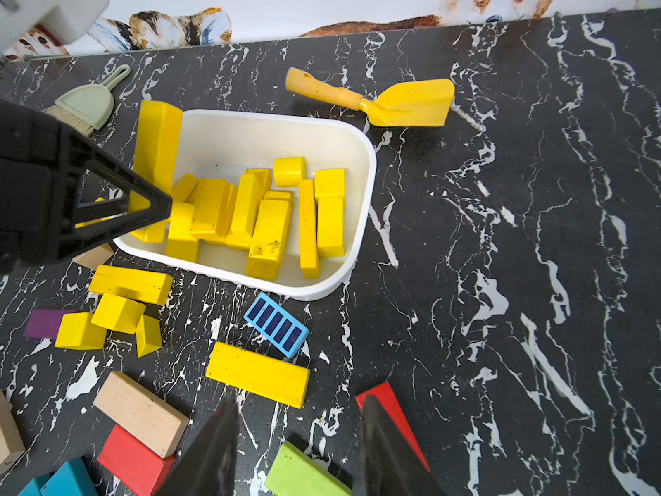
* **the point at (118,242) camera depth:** 235 millimeters
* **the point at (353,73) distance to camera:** 386 millimeters
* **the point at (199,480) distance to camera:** 58 millimeters
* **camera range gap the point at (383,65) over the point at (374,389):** 159 millimeters
